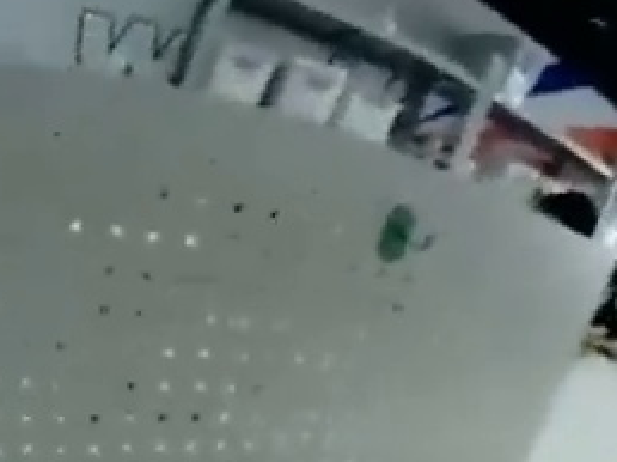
The camera's distance to the spot at (225, 240) is greater than its distance to the spot at (75, 87) by 6 cm.
From the viewpoint of this photo, the spot at (455, 336) is 45 cm away.
In camera coordinates, the white pegboard mounting plate seen at (185, 343) has a depth of 34 cm.
The spot at (479, 204) is at a depth of 42 cm.
From the lens, the spot at (345, 250) is about 38 cm away.
Measured from the camera, the spot at (214, 326) is 35 cm away.
The distance from the camera to the spot at (254, 228) is 35 cm.
